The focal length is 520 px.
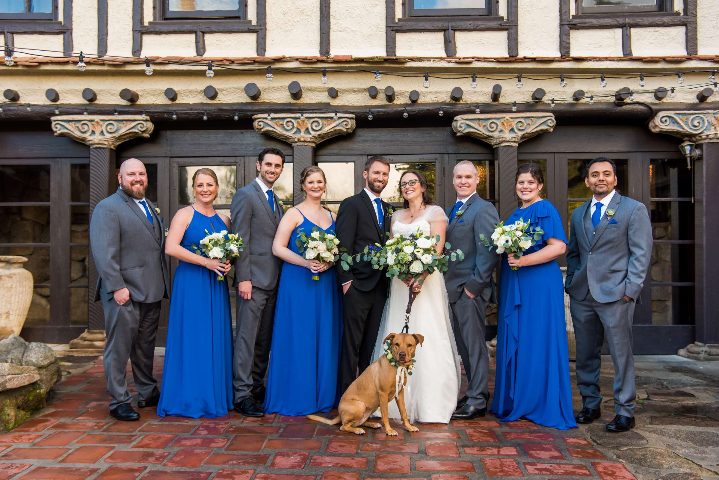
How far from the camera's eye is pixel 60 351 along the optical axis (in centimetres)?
682

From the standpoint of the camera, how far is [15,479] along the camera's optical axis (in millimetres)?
3145

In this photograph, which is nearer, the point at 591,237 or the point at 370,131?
the point at 591,237

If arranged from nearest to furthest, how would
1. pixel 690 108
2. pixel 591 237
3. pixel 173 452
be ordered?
pixel 173 452
pixel 591 237
pixel 690 108

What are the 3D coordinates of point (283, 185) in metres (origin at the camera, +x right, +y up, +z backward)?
(-1.07, 0.76, -7.32)

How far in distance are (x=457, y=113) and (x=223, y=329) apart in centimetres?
411

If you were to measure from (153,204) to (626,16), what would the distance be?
6.82 m

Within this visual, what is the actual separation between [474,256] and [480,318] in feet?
1.72

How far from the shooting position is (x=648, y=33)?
22.0ft

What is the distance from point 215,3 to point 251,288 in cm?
468

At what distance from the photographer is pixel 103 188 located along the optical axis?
6859 mm

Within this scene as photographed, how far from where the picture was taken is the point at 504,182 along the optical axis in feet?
22.0

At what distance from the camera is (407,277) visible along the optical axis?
401 centimetres

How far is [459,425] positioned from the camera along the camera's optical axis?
4086 millimetres

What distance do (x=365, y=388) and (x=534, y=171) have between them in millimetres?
2185

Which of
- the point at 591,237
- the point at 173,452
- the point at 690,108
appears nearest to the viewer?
the point at 173,452

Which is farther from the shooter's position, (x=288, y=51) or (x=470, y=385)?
(x=288, y=51)

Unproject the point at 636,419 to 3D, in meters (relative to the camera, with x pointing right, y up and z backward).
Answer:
(2.30, -1.49, -4.29)

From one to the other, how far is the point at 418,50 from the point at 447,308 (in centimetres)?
392

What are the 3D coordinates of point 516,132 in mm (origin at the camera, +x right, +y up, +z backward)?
(2014, 1375, -6641)

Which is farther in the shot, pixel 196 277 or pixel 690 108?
pixel 690 108

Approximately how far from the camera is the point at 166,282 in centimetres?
454

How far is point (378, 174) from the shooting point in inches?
168
